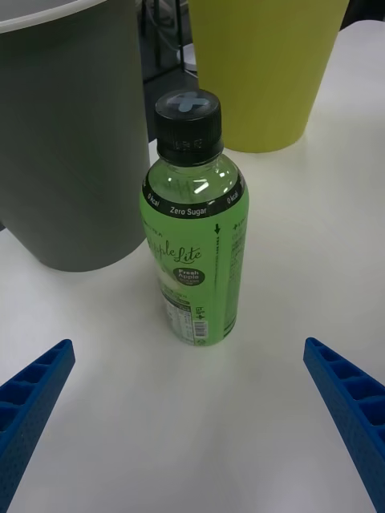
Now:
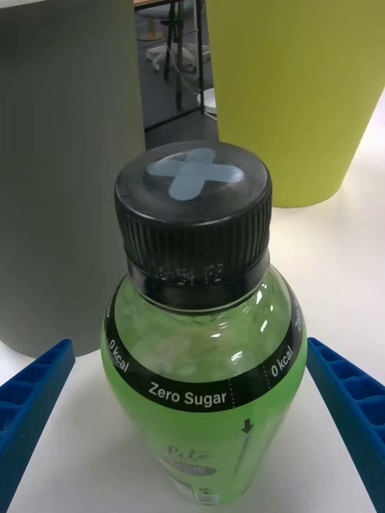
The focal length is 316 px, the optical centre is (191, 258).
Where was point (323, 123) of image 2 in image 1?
[282, 78]
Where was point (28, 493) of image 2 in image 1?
[77, 350]
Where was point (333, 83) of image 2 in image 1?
[287, 45]
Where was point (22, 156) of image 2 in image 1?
[71, 105]
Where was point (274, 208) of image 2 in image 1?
[246, 153]
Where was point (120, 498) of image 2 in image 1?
[141, 348]
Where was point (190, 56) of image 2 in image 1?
[167, 8]
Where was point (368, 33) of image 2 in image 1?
[311, 3]
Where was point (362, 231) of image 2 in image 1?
[317, 168]
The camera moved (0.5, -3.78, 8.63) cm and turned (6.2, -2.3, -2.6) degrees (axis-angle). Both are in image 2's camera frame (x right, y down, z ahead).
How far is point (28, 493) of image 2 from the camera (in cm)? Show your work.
Same point in image 1: (77, 350)
Lens distortion: small
Corrected for the turn = (77, 350) rotated by (-6.2, 2.3, 2.6) degrees = (82, 382)
Shift in y = 382 - 493 = -111 px
Pixels from centre = 382 - 258 = 124 px
Depth = (focal length * move down - pixels from centre * move ahead) / shift = (316 * (-3.78) - 124 * 8.63) / (-111) = (-1194.48 - 1070.12) / (-111) = -2264.6 / (-111) = 20.4 cm
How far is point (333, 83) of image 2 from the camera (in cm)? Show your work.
Same point in image 1: (287, 45)
Lens distortion: small
Corrected for the turn = (287, 45) rotated by (-6.2, 2.3, 2.6) degrees = (303, 94)
Shift in x = 303 - 333 = -30 px
Pixels from centre = 303 - 191 = 112 px
Depth = (focal length * move right - pixels from centre * move ahead) / shift = (316 * 0.5 - 112 * 8.63) / (-30) = (158 - 966.56) / (-30) = -808.56 / (-30) = 27.0 cm
